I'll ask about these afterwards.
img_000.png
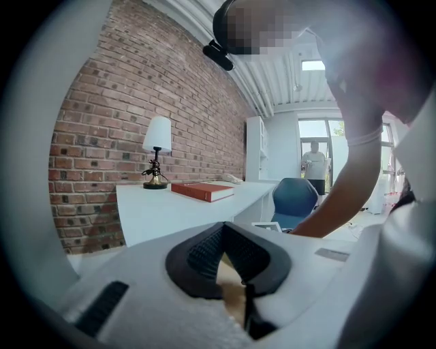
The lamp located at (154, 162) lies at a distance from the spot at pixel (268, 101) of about 2.8 m.
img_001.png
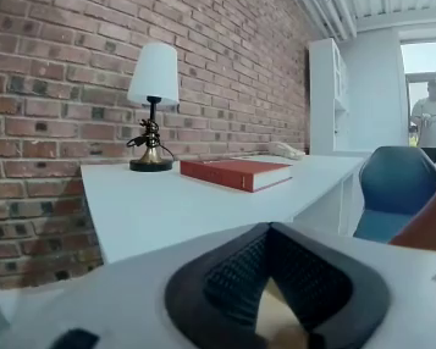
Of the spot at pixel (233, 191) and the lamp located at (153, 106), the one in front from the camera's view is the spot at pixel (233, 191).
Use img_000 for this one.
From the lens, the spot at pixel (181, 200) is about 0.3 m away.
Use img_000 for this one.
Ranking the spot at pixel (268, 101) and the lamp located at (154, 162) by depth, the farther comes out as the spot at pixel (268, 101).
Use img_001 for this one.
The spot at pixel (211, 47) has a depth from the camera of 0.8 m.
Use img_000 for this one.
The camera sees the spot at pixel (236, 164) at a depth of 1.7 m.
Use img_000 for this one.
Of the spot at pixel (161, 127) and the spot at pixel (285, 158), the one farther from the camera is the spot at pixel (285, 158).
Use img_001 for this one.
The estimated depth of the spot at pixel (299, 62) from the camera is 1.5 m.
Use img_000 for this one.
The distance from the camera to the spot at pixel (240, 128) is 1.8 m.
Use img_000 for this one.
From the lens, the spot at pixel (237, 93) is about 1.7 m away.
